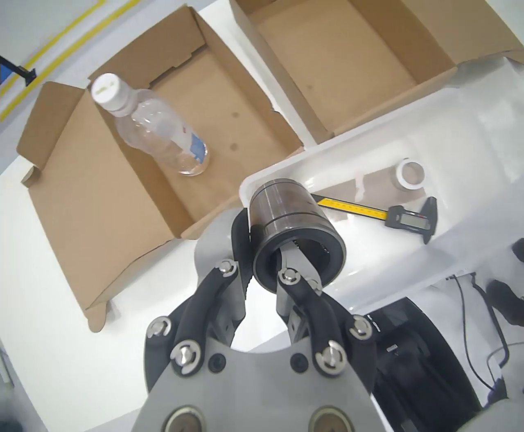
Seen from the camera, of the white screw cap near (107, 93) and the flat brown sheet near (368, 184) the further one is the flat brown sheet.
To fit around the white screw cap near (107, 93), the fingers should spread 3.2 centimetres.
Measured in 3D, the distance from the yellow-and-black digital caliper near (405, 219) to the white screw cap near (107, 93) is 38.9 centimetres.
